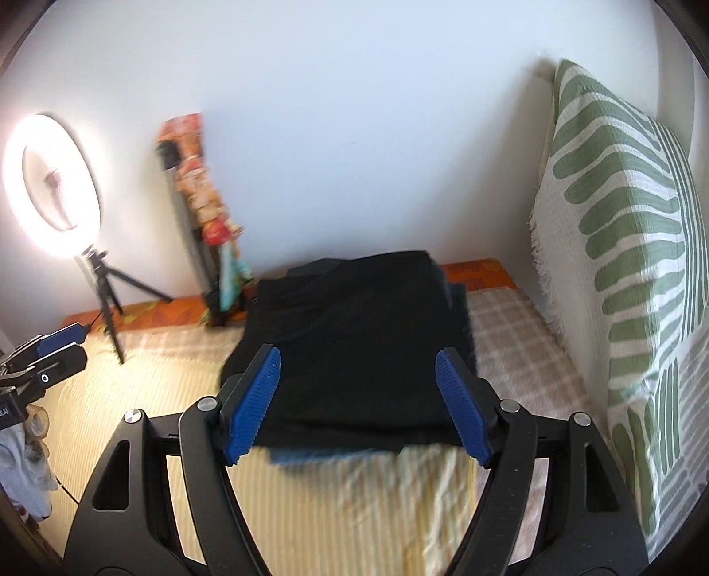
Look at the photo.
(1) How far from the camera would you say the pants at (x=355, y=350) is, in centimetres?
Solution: around 27.9 centimetres
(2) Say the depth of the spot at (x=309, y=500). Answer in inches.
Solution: around 8.5 inches
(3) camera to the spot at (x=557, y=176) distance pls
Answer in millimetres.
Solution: around 301 millimetres
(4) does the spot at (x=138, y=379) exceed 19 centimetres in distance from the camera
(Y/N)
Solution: Y
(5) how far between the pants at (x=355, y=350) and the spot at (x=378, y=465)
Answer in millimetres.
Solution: around 132 millimetres
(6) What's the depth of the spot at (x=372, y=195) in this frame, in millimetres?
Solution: around 402 millimetres
